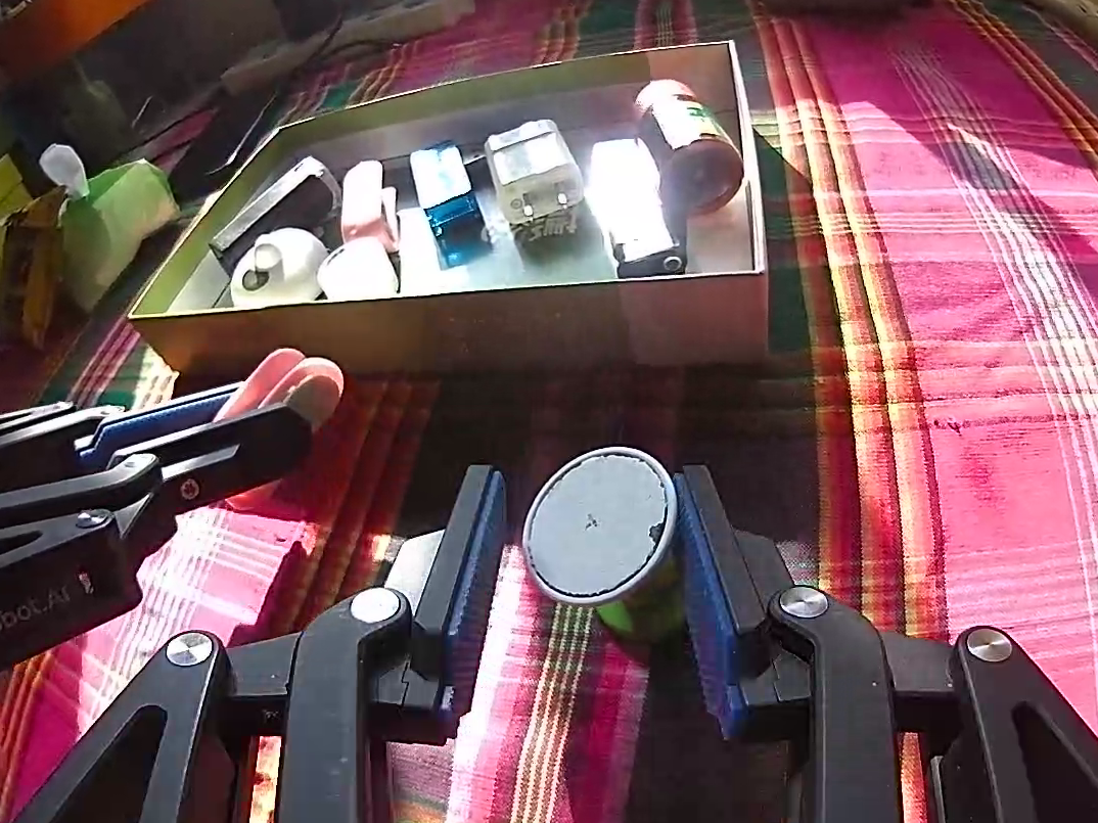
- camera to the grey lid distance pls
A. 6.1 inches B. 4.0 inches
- B
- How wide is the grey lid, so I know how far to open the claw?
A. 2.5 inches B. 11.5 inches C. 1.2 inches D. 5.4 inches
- C
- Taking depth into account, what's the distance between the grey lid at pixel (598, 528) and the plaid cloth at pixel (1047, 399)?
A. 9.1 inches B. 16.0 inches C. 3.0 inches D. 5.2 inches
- D
